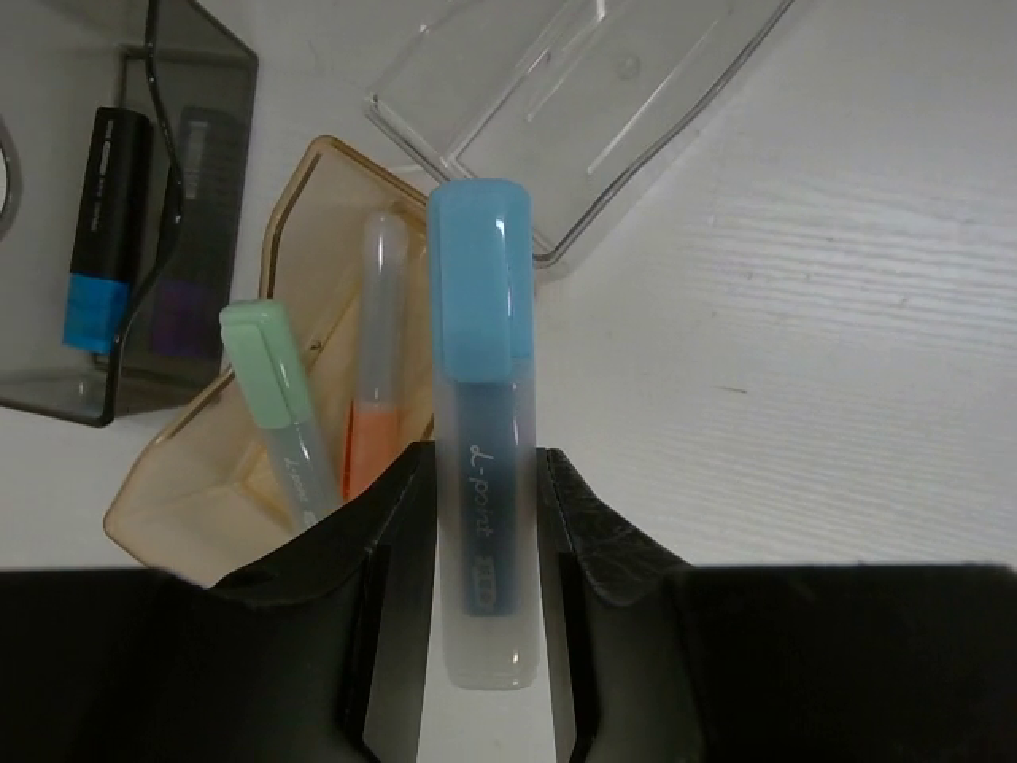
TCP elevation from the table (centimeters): 10.6
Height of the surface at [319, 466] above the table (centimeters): 3.5
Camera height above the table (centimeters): 25.1
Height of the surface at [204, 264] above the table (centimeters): 1.8
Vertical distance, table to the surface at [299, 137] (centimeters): 0.0
